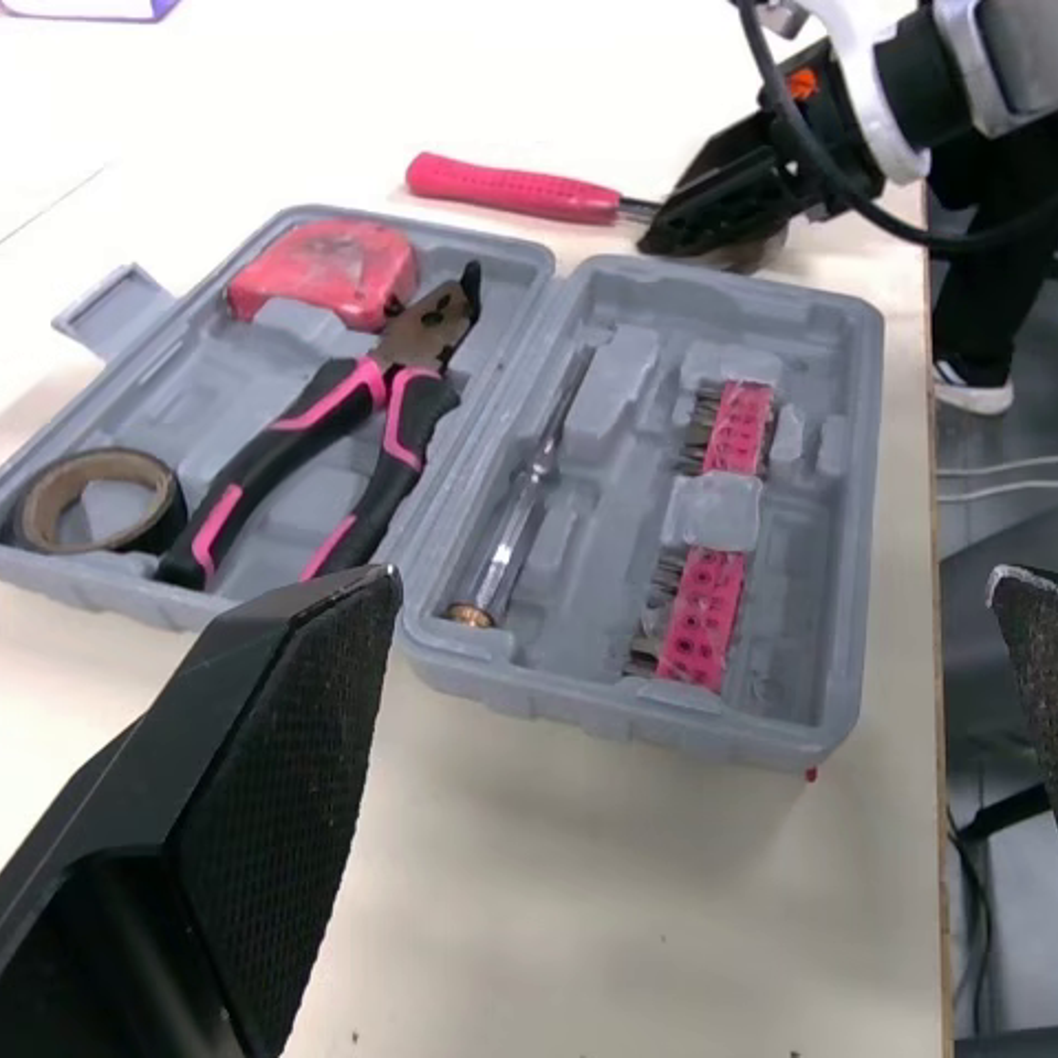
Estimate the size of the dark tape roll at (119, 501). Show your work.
Actual span ≈ 4.5 cm
Edges: (18, 501), (184, 501)
Apparent span = 184 - 18 = 166 px
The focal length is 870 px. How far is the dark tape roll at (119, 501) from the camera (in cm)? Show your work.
Depth = focal length × actual span / apparent span = 870 × 4.5 / 166 = 23.6 cm
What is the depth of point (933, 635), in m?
0.250
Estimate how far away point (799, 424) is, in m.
0.290
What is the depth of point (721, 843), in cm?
20.3
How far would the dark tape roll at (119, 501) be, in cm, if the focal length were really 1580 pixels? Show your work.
Depth = focal length × actual span / apparent span = 1580 × 4.5 / 166 = 42.8 cm
